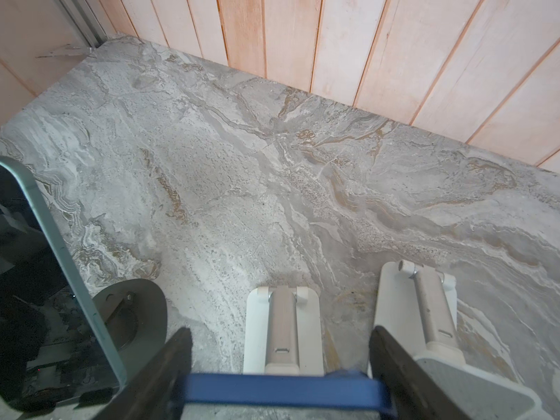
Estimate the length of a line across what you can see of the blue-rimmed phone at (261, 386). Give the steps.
Real size ≈ 6.1 cm
Edge pixels: (185, 383), (388, 393)
Size in pixels = sqrt((388 - 185)^2 + (393 - 383)^2) = 203 px
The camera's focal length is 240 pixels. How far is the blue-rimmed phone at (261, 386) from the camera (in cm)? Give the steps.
Distance from the camera = focal length * real size / size in pixels = 240 * 6.1 / 203 = 7.2 cm
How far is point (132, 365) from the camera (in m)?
0.201
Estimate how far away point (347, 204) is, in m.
0.263
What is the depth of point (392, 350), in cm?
7.7
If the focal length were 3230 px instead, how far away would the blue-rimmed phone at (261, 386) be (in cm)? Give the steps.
Distance from the camera = focal length * real size / size in pixels = 3230 * 6.1 / 203 = 97.1 cm
